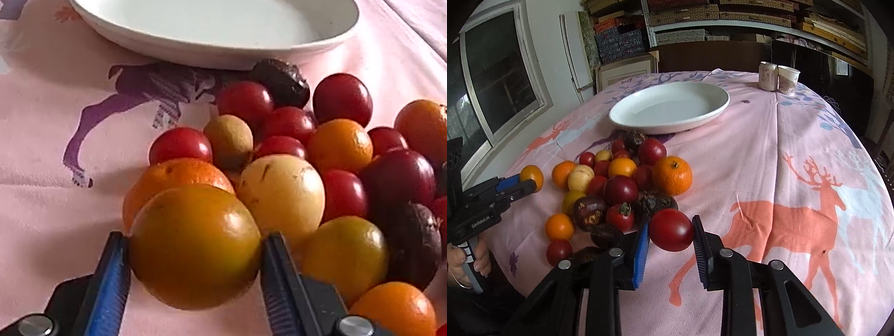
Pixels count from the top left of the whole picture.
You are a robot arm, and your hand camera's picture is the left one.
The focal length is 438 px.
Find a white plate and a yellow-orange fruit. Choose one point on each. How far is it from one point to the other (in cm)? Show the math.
White plate: at (215, 7), depth ≈ 40.2 cm
Yellow-orange fruit: at (195, 246), depth ≈ 10.4 cm
Difference in the image plane ≈ 15.1 cm
Depth difference = 40.2 - 10.4 = 29.8 cm
Distance = sqrt(difference in the image plane^2 + depth difference^2) = sqrt(15.1^2 + 29.8^2) = 33.4 cm
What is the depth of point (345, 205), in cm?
19.1
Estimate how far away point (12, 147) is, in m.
0.235
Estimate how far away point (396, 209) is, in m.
0.178
